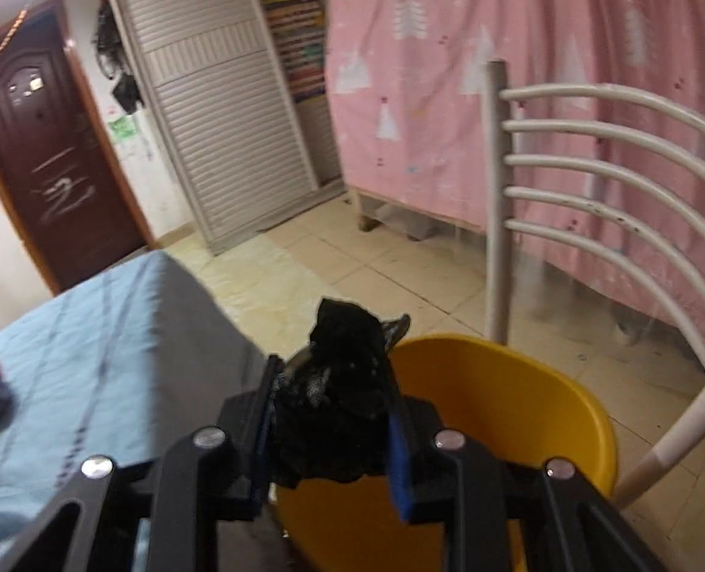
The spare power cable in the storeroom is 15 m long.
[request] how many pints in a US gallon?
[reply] 8 pints
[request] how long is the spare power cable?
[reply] 15 m
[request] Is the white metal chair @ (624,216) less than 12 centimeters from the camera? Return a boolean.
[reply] False
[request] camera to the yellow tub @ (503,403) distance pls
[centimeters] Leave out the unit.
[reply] 30.0
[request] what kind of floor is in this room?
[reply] It's a beige tiled floor.
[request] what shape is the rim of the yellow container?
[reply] rounded, roughly oval
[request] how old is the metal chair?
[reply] Can't tell the chair's age from a photo.
